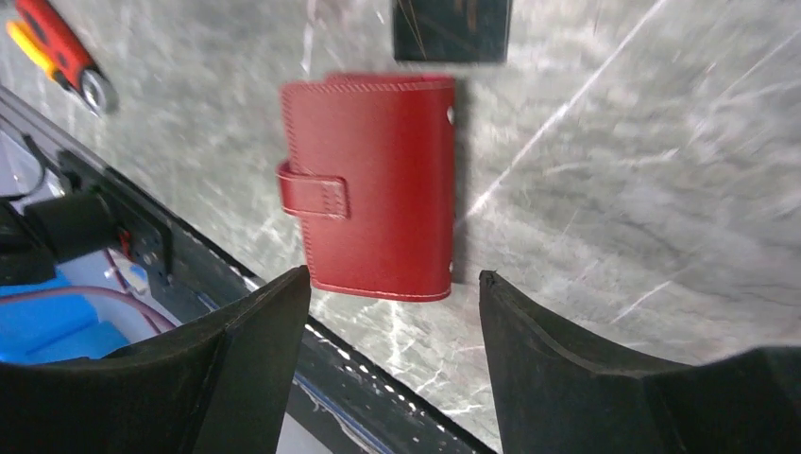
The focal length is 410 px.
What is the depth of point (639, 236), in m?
0.158
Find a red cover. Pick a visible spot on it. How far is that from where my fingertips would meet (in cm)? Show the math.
Where the fingertips would meet: at (392, 276), depth ≈ 14.9 cm
Red cover: at (366, 175), depth ≈ 18.4 cm
Forward = object depth − fingertip depth = 18.4 − 14.9 = 3.5 cm
Right of the fingertips ≈ -1.3 cm
Down from the fingertips ≈ -4.1 cm
Distance = √(forward² + right² + down²) = √(3.5² + (-1.3)² + (-4.1)²) = 5.5 cm
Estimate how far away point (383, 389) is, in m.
0.281
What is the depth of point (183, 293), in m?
0.402
